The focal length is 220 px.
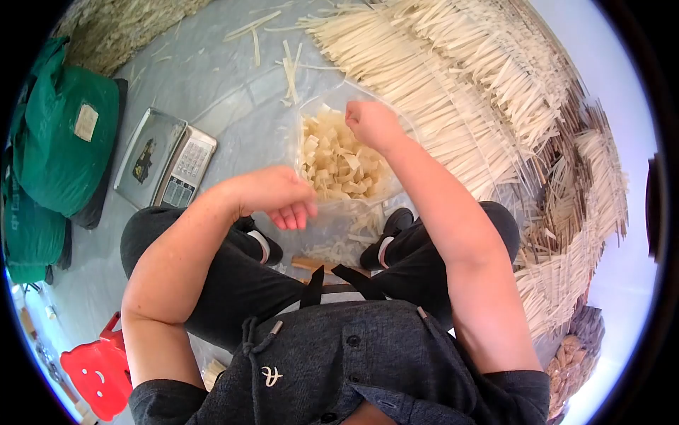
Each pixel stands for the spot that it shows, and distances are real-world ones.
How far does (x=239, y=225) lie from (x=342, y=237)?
1.078 feet

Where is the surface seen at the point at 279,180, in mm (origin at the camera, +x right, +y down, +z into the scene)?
(-62, -33, 247)

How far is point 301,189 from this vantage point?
0.27 metres

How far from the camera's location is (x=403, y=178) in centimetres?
29.2

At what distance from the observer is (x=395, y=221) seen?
71.8 centimetres

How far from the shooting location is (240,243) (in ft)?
1.52

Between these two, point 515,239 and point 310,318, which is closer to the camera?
point 310,318

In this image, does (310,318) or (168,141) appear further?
(168,141)

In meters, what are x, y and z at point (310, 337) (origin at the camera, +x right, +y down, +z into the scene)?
(-0.022, 0.130, 0.190)

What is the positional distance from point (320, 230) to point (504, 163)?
30.18 inches

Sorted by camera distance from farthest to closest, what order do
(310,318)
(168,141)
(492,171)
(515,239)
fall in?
(492,171) > (168,141) > (515,239) > (310,318)

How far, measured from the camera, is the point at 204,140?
60.6 cm

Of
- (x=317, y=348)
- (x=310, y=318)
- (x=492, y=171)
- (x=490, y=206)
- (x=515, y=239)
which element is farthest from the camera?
(x=492, y=171)

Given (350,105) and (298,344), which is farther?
(350,105)

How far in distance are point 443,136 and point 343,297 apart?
663mm

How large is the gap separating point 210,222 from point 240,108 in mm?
622

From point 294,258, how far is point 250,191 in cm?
48.5

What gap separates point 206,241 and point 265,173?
0.10 m

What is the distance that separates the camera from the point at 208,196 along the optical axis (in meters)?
0.21

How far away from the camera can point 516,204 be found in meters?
0.89

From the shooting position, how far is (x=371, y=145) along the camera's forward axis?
32.7cm

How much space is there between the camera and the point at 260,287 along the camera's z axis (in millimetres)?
333

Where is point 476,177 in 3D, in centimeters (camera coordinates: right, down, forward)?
(55.0, -12.1, 69.1)
